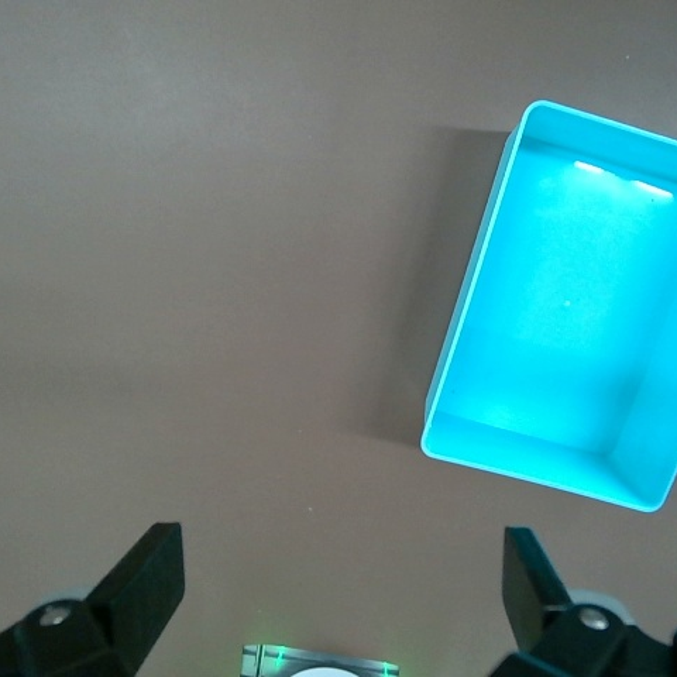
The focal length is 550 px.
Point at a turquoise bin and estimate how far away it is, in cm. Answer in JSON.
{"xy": [626, 243], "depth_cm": 55.6}
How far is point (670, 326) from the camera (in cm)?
56.1
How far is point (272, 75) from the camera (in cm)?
52.4
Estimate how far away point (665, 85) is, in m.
0.523
